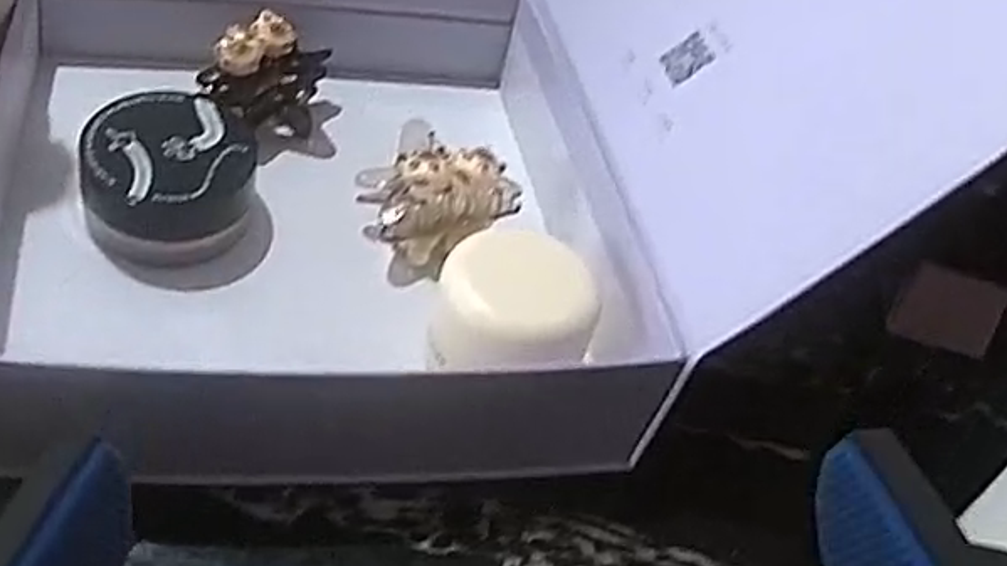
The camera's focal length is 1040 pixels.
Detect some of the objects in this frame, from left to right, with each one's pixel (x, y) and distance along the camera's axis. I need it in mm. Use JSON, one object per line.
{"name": "cream round container", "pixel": [167, 177], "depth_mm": 355}
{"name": "cream round container", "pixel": [506, 296], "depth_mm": 324}

